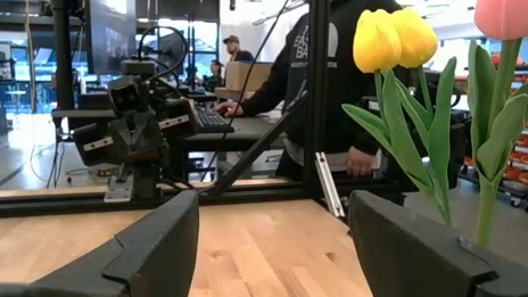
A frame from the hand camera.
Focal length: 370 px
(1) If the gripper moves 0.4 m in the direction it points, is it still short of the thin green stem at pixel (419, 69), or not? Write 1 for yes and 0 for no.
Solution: 0
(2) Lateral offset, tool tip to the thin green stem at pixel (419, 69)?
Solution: Best guess: 5.0 in to the right.
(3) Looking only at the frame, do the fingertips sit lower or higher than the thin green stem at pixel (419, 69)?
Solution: In the frame, the fingertips appear lower than the thin green stem at pixel (419, 69).
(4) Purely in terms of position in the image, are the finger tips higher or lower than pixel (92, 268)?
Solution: The finger tips are higher in the image.
